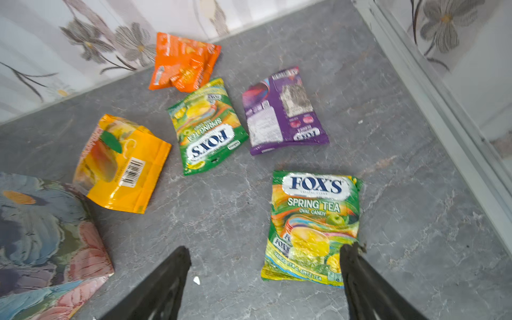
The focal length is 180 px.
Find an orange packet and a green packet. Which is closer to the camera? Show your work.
Orange packet: at (185, 59), depth ≈ 40.3 cm
Green packet: at (210, 132), depth ≈ 33.9 cm
Comparison: 33.9 < 40.3
Closer: green packet
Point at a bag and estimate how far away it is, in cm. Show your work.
Location: (123, 156)
Endpoints: (83, 150), (157, 180)
Span in pixels = √((157 - 83)² + (180 - 150)²) = 80 px
Actual span ≈ 14.7 cm
Distance = focal length · actual span / span in pixels = 180 · 14.7 / 80 = 33.1 cm
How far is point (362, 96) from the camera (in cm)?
33.2
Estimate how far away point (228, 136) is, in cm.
33.2
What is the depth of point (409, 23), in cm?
32.6
